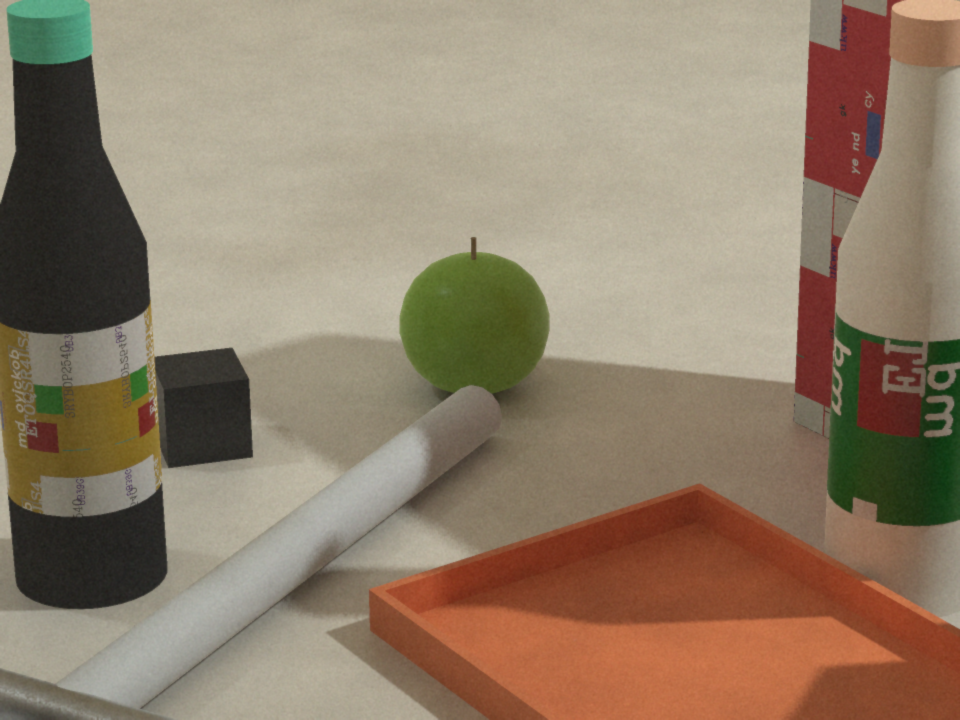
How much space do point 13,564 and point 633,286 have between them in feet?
1.316

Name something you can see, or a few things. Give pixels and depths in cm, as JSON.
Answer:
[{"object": "block", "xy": [203, 407], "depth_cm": 110.8}]

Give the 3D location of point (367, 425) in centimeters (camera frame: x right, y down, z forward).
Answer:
(-5.0, 2.9, 115.4)

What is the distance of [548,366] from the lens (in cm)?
121.4

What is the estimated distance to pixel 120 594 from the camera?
0.999 m

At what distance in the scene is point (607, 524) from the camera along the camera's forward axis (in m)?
1.026

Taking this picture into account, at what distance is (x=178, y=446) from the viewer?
1112mm

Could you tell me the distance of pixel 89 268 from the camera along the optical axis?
946 mm

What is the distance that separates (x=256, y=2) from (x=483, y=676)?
0.999 metres

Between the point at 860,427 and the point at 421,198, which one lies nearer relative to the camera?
the point at 860,427

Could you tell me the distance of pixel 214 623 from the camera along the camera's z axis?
94.8 cm

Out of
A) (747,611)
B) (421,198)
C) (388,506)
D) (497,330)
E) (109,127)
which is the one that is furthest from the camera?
(109,127)

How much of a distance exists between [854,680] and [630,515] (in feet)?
0.441

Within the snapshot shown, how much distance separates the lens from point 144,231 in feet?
4.567

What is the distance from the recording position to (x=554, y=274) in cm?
132.6

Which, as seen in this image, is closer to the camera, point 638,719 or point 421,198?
point 638,719

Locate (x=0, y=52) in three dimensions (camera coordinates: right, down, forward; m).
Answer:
(-0.320, -0.205, 1.718)

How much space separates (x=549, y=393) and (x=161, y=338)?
0.655 feet
